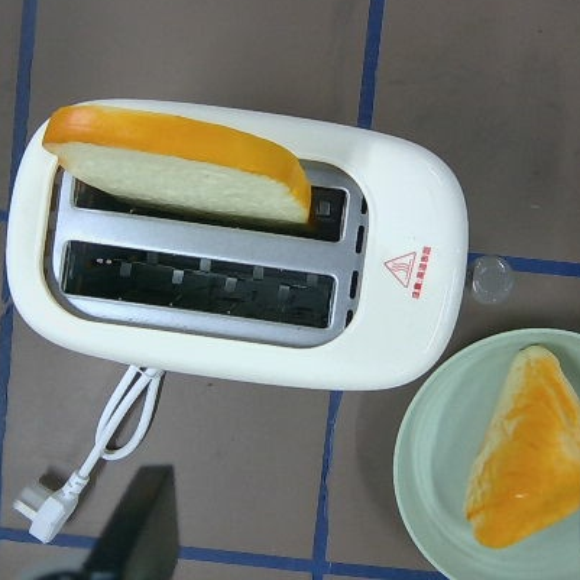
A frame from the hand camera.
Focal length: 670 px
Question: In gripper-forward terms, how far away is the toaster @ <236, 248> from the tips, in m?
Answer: Approximately 0.166 metres.

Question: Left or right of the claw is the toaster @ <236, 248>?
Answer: Left.

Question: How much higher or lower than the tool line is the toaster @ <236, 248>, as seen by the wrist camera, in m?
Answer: Up: 0.036 metres.

